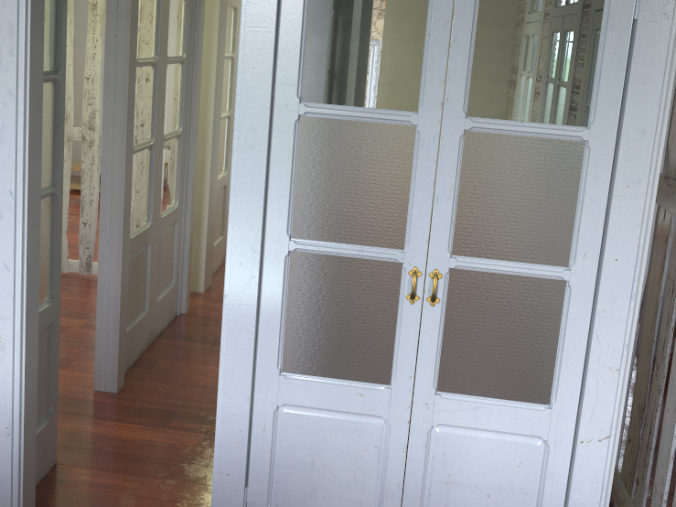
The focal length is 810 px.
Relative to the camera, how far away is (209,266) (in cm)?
575

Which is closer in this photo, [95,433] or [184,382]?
[95,433]

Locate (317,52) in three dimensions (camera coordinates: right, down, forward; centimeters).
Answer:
(-6, -61, 241)

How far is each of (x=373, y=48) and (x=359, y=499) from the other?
1.47 m

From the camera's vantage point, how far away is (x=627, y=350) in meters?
2.54

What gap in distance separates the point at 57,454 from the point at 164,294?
4.95ft

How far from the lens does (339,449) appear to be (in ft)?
8.95

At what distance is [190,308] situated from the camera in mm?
5324

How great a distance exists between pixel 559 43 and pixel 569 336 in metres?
0.89

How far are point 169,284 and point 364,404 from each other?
2603 millimetres

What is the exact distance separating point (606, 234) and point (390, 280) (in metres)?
0.67

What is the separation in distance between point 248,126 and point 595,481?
5.10 feet

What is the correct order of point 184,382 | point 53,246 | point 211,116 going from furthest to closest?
point 211,116
point 184,382
point 53,246

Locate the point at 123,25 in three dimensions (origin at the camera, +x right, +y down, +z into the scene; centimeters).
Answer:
(-98, -104, 361)

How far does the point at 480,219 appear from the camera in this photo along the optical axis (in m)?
2.49

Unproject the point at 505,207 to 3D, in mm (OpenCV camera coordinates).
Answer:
(509, -141, 2473)

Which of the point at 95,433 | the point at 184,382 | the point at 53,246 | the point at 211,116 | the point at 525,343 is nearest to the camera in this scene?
the point at 525,343

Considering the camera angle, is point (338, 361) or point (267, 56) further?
point (338, 361)

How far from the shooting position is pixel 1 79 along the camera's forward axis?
8.21 ft

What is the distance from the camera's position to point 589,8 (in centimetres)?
230

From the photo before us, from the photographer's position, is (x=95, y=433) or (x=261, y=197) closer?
(x=261, y=197)

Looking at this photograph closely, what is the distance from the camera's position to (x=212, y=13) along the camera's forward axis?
5.16 metres

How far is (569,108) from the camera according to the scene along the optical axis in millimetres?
2379
